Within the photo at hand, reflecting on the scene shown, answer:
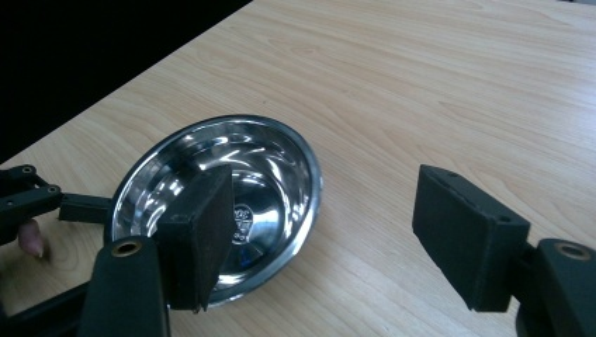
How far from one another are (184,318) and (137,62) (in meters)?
0.424

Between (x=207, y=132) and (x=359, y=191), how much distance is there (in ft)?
0.397

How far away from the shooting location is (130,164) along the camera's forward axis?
0.923 feet

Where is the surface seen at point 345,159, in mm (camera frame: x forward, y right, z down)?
(246, 38, -7)

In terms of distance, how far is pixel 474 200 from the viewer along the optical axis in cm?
7.6

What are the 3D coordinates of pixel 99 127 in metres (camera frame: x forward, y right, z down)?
(0.326, -0.213, -0.044)

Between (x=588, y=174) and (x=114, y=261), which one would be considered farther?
(x=588, y=174)

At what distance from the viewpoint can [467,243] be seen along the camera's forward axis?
75mm

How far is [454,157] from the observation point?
0.230m

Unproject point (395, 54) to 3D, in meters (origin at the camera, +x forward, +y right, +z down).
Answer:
(0.322, 0.104, -0.121)

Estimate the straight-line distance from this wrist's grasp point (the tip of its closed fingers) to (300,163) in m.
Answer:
0.085

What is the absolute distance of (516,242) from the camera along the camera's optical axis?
6.8cm

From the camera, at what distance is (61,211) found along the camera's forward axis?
213 mm

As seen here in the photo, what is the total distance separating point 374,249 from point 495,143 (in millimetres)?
128

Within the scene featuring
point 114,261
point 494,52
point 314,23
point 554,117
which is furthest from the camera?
point 314,23

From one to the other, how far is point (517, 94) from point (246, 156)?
0.771ft

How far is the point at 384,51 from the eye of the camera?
0.327 meters

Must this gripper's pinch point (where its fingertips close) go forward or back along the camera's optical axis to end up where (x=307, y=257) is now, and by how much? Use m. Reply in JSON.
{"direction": "forward", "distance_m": 0.088}

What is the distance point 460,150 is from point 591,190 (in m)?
0.080

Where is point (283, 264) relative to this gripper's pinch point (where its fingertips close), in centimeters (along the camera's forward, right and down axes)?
(4.0, -1.6, 4.2)

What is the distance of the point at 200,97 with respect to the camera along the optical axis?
0.329 metres

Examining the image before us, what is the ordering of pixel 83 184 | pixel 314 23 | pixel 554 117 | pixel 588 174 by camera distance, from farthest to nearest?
pixel 314 23 > pixel 83 184 > pixel 554 117 > pixel 588 174

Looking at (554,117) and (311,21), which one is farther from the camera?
(311,21)

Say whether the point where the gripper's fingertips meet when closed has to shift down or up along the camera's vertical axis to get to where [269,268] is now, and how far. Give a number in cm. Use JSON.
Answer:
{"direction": "down", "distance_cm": 4.4}

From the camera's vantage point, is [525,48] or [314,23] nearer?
[525,48]

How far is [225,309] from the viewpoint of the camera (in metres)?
0.188

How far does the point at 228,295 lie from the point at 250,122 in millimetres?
121
